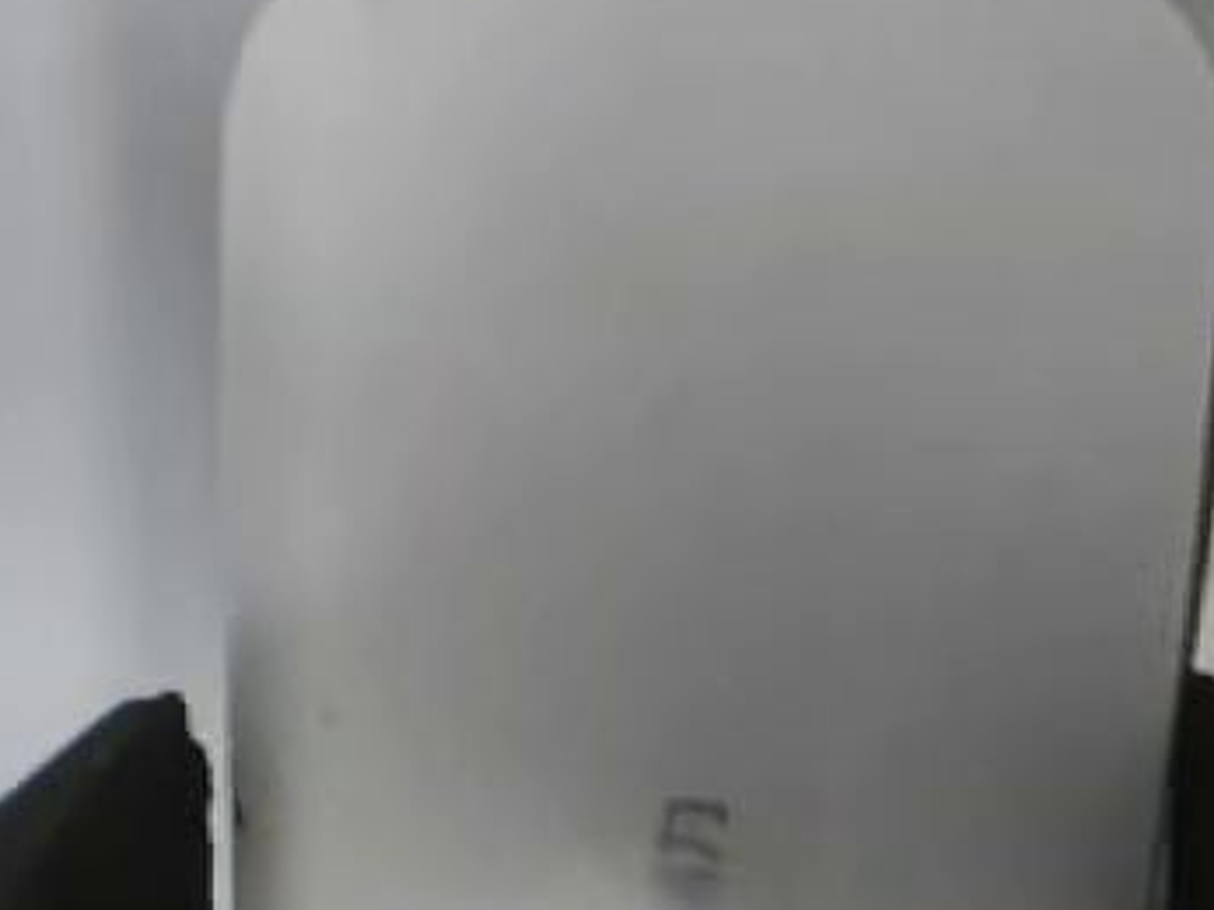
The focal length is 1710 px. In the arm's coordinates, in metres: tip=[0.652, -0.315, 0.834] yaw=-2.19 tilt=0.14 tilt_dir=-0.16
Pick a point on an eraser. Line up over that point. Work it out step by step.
Eraser: at (725, 435)
Where the gripper would land: (680, 804)
Gap right in the picture ≈ 0.003 m
Gap up in the picture ≈ 0.029 m
Picture right, in the arm's axes = (cos(yaw), sin(yaw)) = (cos(-2.19), sin(-2.19)) = (-0.580, -0.814)
Picture up, in the arm's axes = (-sin(yaw), cos(yaw)) = (0.814, -0.580)
Move = gap right × picture right + gap up × picture up = 0.003 × (-0.580, -0.814) + 0.029 × (0.814, -0.580) = (0.022, -0.019) m
New position = tip + move = (0.652, -0.315) + (0.022, -0.019) = (0.674, -0.334) m
Length of the move = √(0.022² + (-0.019)²) = 0.029 m
Lined up before moving (within 0.02 m)? 0.029 ≥ 0.02, so no
